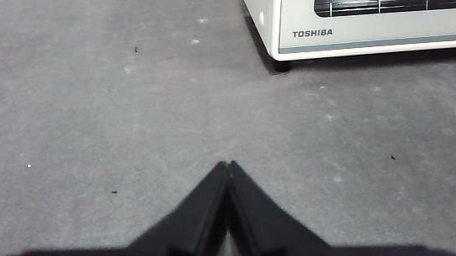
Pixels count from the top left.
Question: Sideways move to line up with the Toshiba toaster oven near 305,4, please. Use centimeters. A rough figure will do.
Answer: For the Toshiba toaster oven near 305,4: 8 centimeters to the right.

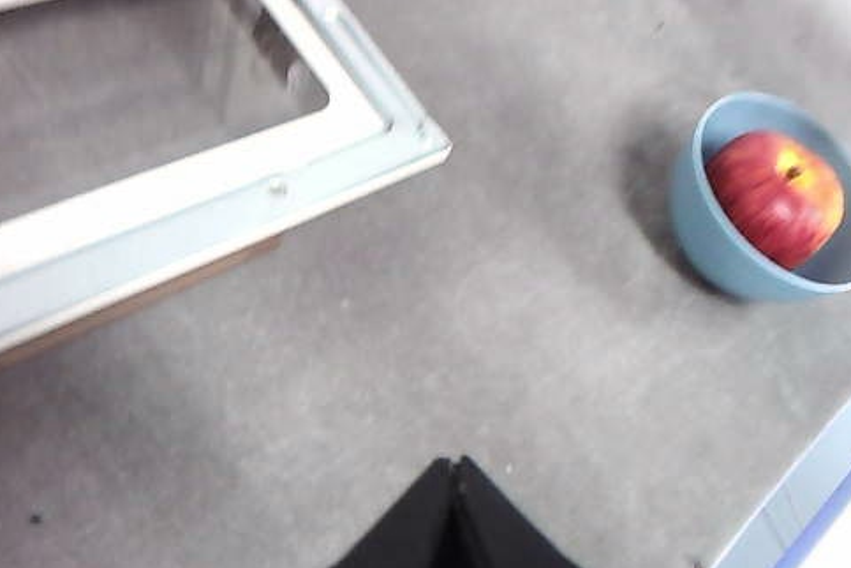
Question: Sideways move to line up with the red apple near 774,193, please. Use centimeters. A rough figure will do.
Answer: For the red apple near 774,193: 17 centimeters to the right.

